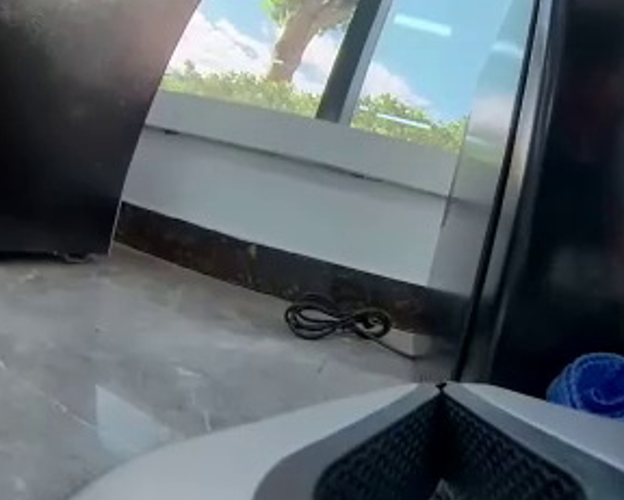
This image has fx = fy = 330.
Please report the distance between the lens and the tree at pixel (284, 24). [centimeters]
110.6 cm
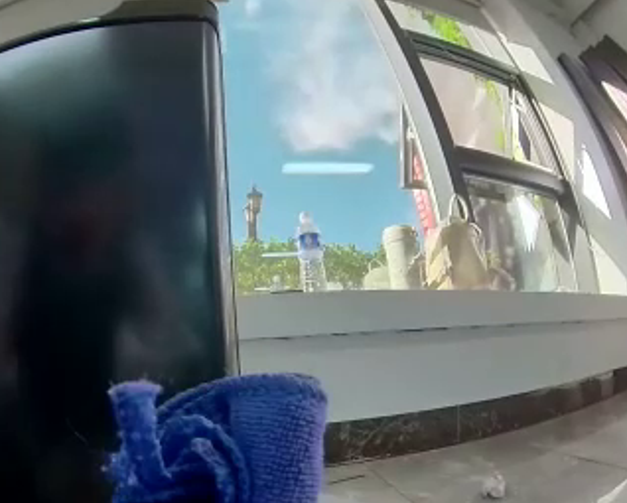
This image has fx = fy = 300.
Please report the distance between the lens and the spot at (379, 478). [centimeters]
48.6 cm
